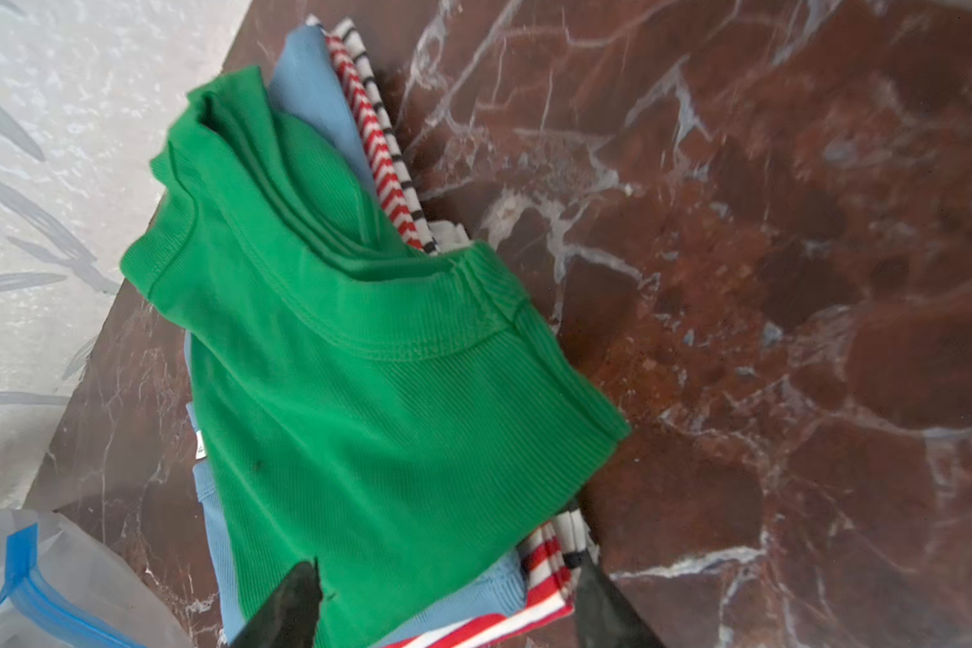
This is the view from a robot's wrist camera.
### The blue garment @ (305, 91) within 50 centimeters of the fingers' ends?
Yes.

### What lateral offset do the fingertips have to make up to be aligned with the green garment @ (404, 424), in centimetres? Just the number. Positive means right.
-1.3

### how far forward must the claw go to be level with the green garment @ (404, 424)
Use centimetres. Just the number.
5.3

